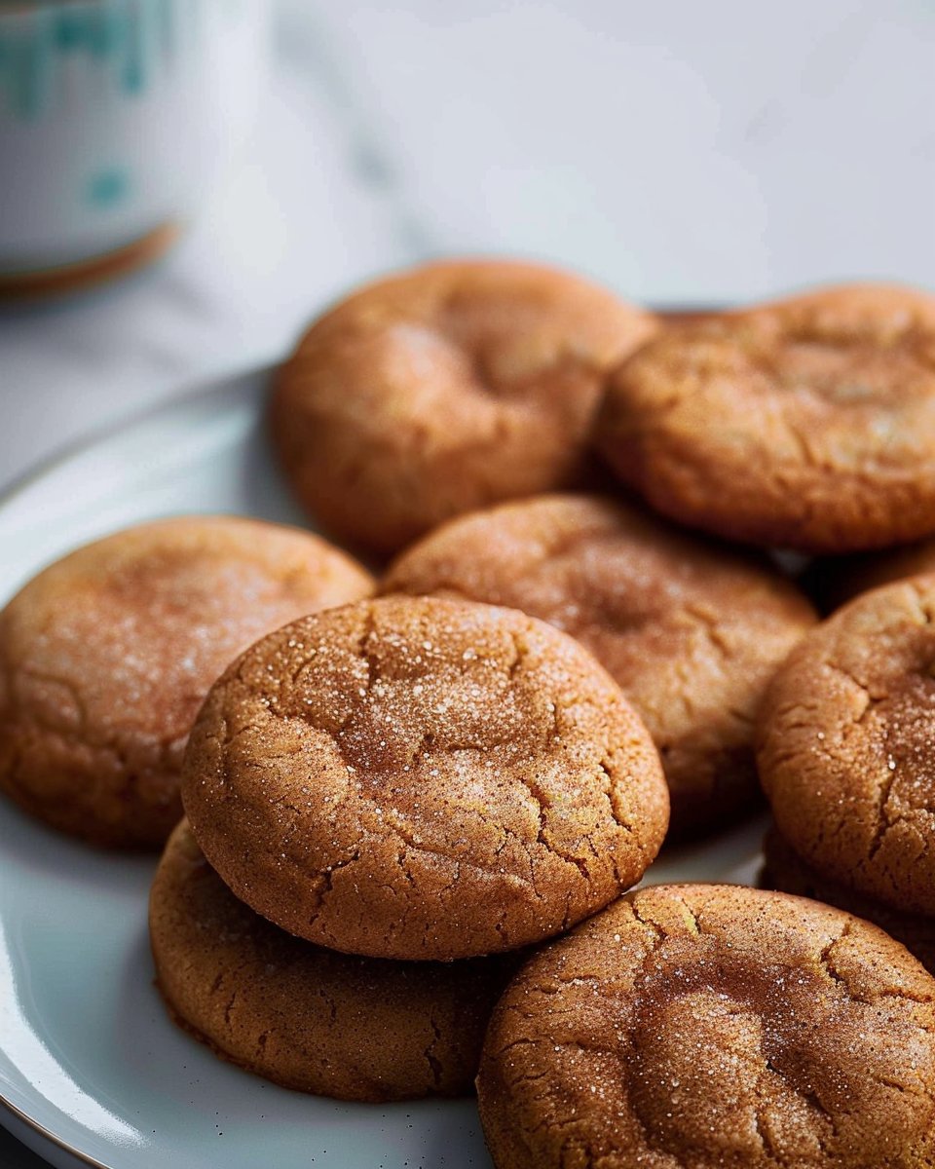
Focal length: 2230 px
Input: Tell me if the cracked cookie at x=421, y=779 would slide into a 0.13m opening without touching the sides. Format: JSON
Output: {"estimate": true}
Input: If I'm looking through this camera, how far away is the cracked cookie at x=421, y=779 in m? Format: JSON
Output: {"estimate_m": 0.336}
